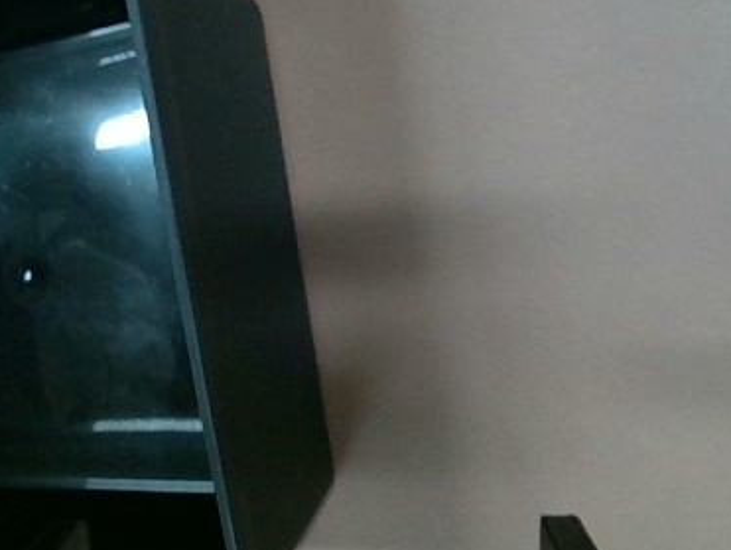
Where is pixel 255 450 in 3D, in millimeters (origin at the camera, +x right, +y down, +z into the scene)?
(-37, 59, 257)

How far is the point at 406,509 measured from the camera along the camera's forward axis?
0.337 m

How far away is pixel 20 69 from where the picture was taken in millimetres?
359

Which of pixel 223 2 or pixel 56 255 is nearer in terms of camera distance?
pixel 223 2

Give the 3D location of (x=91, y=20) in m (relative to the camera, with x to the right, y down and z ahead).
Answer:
(-0.115, -0.107, 0.315)

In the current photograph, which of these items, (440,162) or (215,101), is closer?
(215,101)

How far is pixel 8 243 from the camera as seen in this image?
0.391 metres

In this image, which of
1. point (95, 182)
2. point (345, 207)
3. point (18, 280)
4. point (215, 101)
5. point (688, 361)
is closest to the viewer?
point (215, 101)

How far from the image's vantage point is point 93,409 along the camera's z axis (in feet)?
1.286

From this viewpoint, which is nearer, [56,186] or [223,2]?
[223,2]

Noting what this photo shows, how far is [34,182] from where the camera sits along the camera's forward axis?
375mm

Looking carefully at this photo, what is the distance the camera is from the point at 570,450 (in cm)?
30.8

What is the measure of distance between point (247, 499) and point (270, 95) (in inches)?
6.31

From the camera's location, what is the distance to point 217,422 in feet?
0.761

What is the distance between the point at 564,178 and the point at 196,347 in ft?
0.492

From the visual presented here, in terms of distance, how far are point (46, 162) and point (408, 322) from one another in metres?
0.196

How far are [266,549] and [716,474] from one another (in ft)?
0.560

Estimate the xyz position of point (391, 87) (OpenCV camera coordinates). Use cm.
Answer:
(1.0, -7.4, 29.9)

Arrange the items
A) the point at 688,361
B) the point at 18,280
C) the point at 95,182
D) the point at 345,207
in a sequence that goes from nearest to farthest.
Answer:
the point at 688,361, the point at 345,207, the point at 95,182, the point at 18,280

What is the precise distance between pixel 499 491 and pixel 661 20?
195mm

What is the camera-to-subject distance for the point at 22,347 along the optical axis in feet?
1.321

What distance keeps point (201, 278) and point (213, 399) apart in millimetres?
36

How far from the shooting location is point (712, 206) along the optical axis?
271 mm
